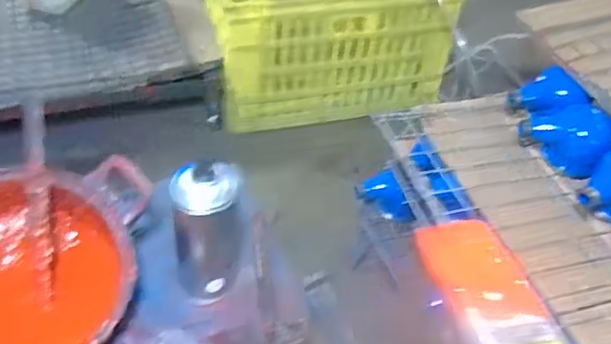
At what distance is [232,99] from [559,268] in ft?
2.33

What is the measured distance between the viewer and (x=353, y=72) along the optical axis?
4.049ft

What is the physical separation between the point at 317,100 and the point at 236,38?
0.23 metres

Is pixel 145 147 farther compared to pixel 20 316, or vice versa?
pixel 145 147

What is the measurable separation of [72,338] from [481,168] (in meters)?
0.54

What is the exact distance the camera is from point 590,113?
78.2 centimetres

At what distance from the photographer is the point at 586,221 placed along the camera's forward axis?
753 mm

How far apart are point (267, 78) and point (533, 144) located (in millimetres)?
531

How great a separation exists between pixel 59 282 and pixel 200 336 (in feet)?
0.50

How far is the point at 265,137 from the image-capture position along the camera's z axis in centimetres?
122.1

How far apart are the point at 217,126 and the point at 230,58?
144 millimetres

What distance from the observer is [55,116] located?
3.697ft

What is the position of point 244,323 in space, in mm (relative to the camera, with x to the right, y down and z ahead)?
(-70, 172, 682)

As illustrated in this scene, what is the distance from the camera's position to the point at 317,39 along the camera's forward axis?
1148mm

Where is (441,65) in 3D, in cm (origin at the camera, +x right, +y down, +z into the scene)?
(29.4, -23.1, 129.3)

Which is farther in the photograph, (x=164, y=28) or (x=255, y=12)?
(x=164, y=28)

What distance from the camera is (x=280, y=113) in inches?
48.61

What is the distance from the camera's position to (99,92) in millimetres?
1124

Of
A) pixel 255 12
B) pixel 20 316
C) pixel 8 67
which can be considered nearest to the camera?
pixel 20 316

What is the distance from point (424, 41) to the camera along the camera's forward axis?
1214 millimetres

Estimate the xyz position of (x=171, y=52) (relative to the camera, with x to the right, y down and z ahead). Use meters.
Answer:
(-0.274, -0.245, 1.234)

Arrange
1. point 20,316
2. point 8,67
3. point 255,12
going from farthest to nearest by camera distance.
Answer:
point 8,67, point 255,12, point 20,316

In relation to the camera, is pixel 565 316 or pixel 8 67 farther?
pixel 8 67
